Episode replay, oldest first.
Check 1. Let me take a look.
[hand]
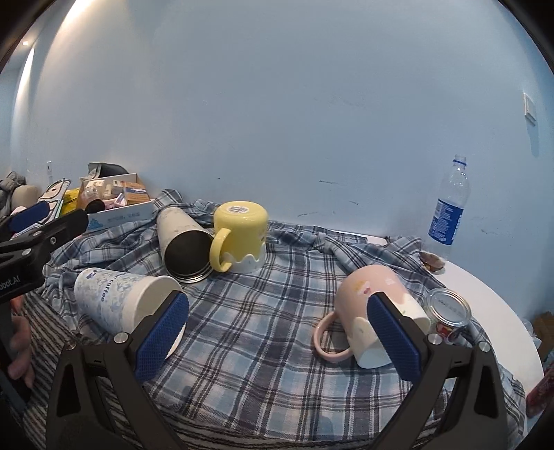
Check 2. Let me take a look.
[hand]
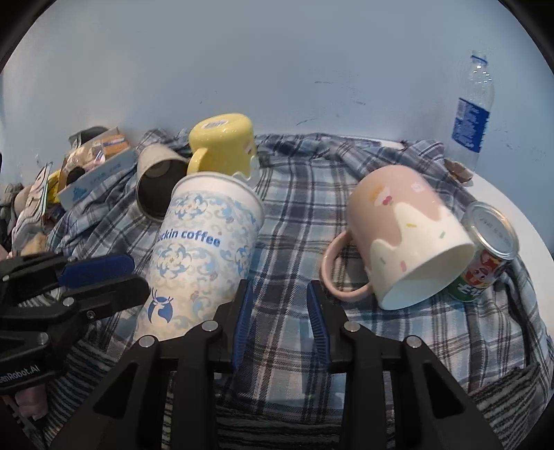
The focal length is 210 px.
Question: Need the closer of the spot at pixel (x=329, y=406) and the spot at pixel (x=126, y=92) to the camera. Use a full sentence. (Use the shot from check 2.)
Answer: Comparing the spot at pixel (x=329, y=406) and the spot at pixel (x=126, y=92), the smaller distance from the camera belongs to the spot at pixel (x=329, y=406).

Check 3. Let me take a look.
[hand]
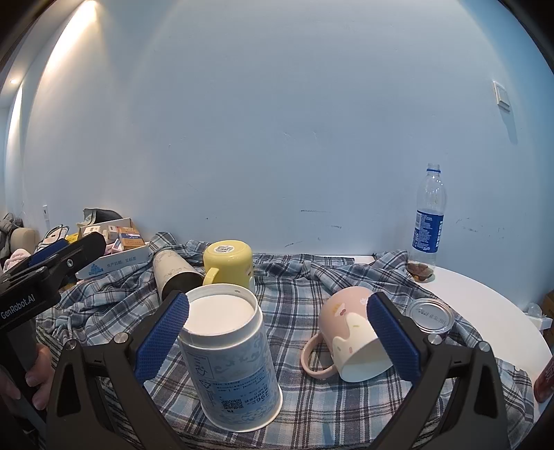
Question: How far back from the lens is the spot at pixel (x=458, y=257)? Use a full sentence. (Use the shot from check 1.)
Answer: The depth at the spot at pixel (x=458, y=257) is 443 mm.

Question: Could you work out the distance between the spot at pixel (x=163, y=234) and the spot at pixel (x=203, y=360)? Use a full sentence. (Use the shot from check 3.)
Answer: The real-world distance between the spot at pixel (x=163, y=234) and the spot at pixel (x=203, y=360) is approximately 498 mm.

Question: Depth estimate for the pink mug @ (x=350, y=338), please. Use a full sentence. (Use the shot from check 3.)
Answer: The depth of the pink mug @ (x=350, y=338) is 174 mm.

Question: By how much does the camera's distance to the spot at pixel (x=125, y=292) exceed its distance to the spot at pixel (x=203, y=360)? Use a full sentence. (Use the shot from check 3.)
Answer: From the camera, the spot at pixel (x=125, y=292) is more distant than the spot at pixel (x=203, y=360) by 206 mm.

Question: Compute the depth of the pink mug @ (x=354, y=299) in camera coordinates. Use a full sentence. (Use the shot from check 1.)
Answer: The image puts the pink mug @ (x=354, y=299) at a depth of 194 mm.

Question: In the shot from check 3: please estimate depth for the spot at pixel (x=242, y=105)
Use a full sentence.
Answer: The camera sees the spot at pixel (x=242, y=105) at a depth of 436 mm.

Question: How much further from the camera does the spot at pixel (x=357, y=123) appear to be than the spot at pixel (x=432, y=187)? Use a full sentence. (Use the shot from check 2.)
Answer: The additional distance from the camera to the spot at pixel (x=357, y=123), beyond the spot at pixel (x=432, y=187), is 136 mm.

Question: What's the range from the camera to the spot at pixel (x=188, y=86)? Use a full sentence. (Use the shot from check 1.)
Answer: The spot at pixel (x=188, y=86) appears at a camera distance of 409 mm.

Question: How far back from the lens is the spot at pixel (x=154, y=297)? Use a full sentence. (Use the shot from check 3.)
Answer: The camera sees the spot at pixel (x=154, y=297) at a depth of 328 mm.

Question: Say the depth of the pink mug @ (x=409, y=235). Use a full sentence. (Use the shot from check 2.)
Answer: From where the picture was taken, the pink mug @ (x=409, y=235) is about 107 mm away.

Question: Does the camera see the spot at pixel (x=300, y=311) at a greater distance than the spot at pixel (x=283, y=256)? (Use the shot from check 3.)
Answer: No

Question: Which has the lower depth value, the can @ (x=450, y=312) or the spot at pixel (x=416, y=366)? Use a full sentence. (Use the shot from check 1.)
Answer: Checking the can @ (x=450, y=312) against the spot at pixel (x=416, y=366), the one with less depth is the spot at pixel (x=416, y=366).

